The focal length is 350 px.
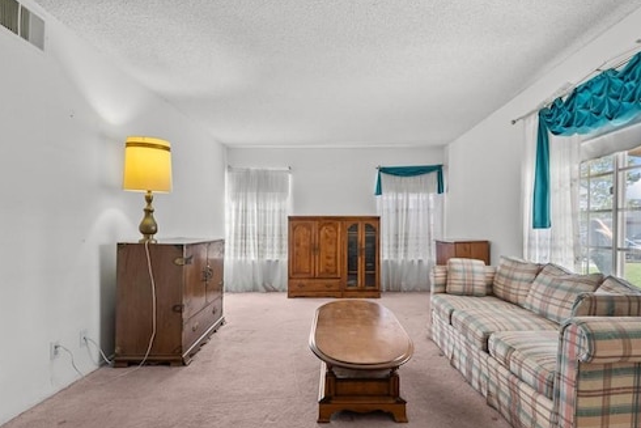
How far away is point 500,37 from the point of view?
2.44 m

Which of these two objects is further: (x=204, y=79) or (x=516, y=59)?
(x=204, y=79)

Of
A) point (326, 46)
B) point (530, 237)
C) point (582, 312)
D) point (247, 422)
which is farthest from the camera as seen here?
point (530, 237)

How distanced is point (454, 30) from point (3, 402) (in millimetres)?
3462

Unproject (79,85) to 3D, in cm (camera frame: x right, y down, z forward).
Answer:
(-168, -89, 259)

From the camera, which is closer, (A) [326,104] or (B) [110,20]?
(B) [110,20]

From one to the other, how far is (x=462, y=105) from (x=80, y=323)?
4.01 meters

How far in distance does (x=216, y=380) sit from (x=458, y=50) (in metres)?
2.95

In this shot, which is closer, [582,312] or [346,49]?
[582,312]

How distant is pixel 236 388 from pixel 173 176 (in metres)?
2.50

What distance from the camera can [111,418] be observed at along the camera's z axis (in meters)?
1.93

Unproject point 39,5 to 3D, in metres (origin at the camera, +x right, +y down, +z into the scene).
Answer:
(-1.70, -1.25, 2.28)

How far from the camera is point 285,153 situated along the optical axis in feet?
19.5

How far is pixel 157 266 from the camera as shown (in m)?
2.71

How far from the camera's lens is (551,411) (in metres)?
1.41

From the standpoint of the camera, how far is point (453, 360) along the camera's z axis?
2556 mm

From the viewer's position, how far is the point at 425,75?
3066 mm

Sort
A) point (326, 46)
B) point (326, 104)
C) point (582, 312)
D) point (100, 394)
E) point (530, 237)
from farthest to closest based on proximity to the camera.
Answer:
point (326, 104) > point (530, 237) > point (326, 46) > point (100, 394) > point (582, 312)

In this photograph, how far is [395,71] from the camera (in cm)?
300

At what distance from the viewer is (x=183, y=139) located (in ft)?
13.9

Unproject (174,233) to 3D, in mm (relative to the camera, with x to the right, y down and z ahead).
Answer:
(-1579, 225, 3894)

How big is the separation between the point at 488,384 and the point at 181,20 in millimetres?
2965

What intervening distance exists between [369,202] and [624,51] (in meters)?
3.88
